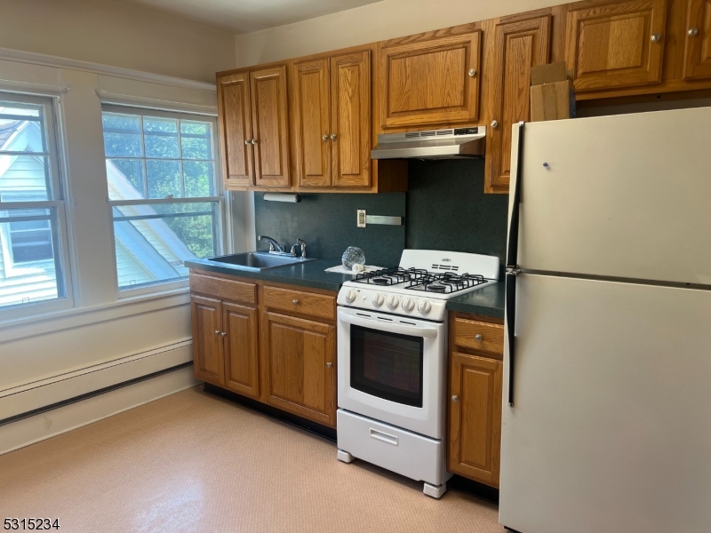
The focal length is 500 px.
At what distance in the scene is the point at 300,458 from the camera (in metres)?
2.72

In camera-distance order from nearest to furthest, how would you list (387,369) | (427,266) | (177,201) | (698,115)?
(698,115) → (387,369) → (427,266) → (177,201)

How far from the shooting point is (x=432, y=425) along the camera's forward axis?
2.31 metres

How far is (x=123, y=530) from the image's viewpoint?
7.06 feet

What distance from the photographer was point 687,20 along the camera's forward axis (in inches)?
74.5

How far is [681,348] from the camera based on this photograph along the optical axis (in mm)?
1634

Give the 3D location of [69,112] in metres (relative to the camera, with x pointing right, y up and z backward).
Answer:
(-1.68, 0.91, -2.94)

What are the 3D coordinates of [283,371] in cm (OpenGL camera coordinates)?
(-43, -63, -298)

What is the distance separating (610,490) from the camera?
71.4 inches

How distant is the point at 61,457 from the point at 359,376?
1.71 m

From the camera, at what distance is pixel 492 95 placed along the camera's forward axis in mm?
2367

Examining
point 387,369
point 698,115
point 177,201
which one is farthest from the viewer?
point 177,201

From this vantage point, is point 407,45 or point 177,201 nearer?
point 407,45

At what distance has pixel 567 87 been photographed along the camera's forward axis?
1866 mm

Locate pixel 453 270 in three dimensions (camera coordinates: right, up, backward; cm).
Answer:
(55, -2, -282)

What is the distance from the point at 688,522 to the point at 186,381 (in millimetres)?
3107

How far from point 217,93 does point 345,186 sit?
139cm

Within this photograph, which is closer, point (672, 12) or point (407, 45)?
point (672, 12)

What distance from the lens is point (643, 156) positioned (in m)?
1.63

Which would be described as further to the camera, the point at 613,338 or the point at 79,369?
the point at 79,369

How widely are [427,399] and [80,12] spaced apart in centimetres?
296

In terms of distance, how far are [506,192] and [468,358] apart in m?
0.81

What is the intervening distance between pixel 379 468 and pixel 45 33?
120 inches
